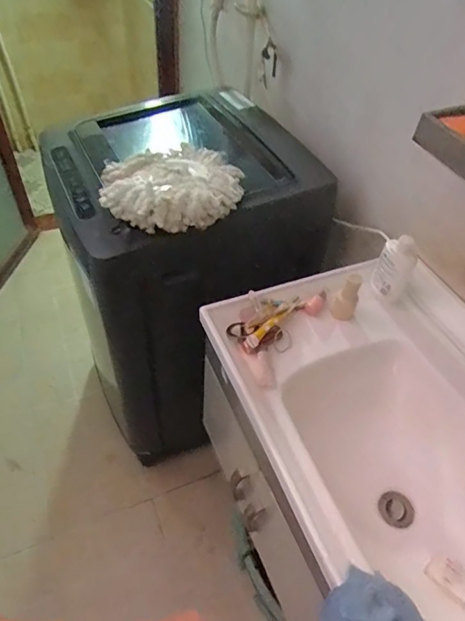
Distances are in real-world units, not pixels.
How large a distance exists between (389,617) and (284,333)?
417 mm

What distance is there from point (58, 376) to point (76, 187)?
0.656m

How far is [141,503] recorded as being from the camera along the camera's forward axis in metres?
1.342

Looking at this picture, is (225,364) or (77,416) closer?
(225,364)

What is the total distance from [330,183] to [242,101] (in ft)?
1.695

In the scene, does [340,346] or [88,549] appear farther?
[88,549]

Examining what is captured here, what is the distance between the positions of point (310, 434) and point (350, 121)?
97.0 centimetres

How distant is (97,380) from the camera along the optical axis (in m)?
1.544

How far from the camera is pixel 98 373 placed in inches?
61.44

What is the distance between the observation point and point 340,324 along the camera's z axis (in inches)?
32.14

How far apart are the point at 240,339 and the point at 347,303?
20.2 cm

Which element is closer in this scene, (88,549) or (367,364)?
(367,364)

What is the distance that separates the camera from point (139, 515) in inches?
52.15

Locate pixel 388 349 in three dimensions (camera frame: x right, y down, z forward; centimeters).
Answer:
(27.3, 6.9, 77.5)

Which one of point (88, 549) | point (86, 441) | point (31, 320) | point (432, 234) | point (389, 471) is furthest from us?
point (31, 320)

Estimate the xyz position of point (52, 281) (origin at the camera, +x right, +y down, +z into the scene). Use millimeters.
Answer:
(-726, -117, 1787)

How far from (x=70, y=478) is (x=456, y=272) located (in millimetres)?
1242

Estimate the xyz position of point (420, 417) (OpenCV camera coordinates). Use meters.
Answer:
(0.320, 0.182, 0.755)

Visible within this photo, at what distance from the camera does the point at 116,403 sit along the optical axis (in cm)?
147.2

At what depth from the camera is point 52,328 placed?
166.8 cm

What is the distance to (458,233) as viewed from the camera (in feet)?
2.675

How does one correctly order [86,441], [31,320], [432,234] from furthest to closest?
[31,320] > [86,441] > [432,234]

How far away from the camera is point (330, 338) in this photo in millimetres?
801
